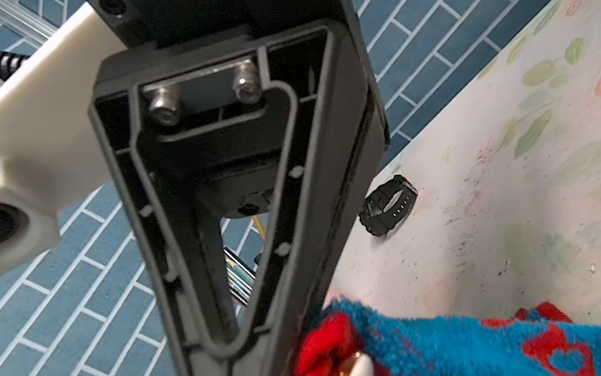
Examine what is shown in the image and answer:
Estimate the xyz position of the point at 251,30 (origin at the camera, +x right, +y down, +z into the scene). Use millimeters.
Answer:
(-11, -34, 104)

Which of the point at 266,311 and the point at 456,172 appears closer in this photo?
the point at 266,311

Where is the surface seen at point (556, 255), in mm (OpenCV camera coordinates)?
(176, 44, 283)

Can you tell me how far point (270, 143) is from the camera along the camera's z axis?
0.11 metres

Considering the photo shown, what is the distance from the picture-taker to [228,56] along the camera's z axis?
0.10 metres

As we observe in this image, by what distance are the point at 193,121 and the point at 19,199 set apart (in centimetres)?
6.4

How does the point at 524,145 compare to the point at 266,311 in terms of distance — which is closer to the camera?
the point at 266,311

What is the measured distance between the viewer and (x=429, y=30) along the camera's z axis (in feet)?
2.03

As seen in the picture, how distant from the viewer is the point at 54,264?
0.70 metres

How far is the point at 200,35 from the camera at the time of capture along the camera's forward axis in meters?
0.11

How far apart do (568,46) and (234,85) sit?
0.42m

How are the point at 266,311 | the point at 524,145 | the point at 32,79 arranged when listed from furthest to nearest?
the point at 524,145 > the point at 32,79 > the point at 266,311

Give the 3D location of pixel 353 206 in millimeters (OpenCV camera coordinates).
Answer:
(13, 4, 106)

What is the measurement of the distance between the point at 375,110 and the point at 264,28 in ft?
0.12

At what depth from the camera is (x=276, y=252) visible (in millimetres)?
85

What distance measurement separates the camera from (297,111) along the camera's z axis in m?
0.09

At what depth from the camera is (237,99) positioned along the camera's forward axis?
10.6cm

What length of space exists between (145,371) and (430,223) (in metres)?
0.46

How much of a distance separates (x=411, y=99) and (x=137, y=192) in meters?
0.66

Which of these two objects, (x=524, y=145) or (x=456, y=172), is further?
(x=456, y=172)

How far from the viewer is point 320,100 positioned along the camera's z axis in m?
0.09

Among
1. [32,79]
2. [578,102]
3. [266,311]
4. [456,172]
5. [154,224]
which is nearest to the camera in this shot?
[266,311]

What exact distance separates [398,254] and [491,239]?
0.16m
